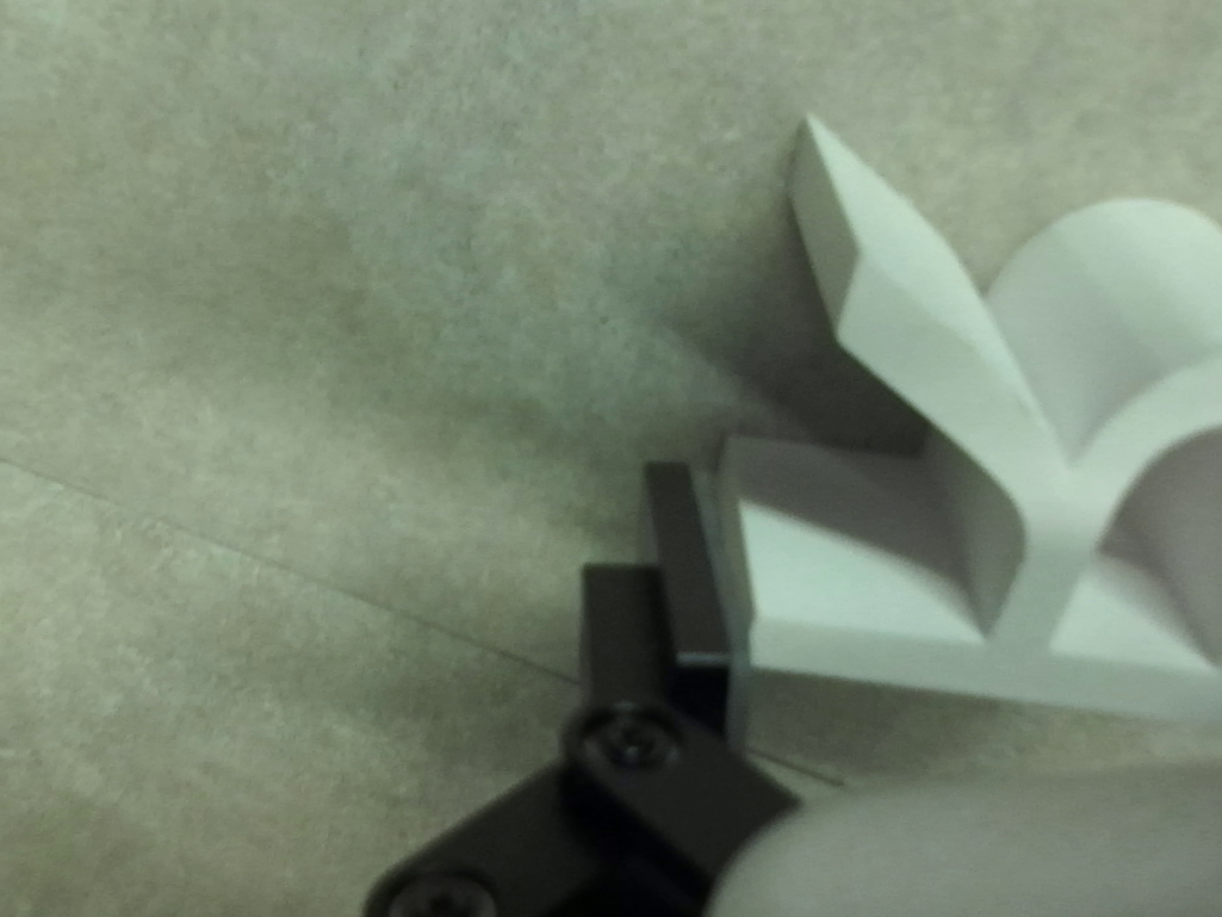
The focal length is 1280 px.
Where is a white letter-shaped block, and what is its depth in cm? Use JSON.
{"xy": [1081, 475], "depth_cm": 13.7}
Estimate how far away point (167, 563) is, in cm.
20.6
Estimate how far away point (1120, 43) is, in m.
0.152
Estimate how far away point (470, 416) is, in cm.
18.7
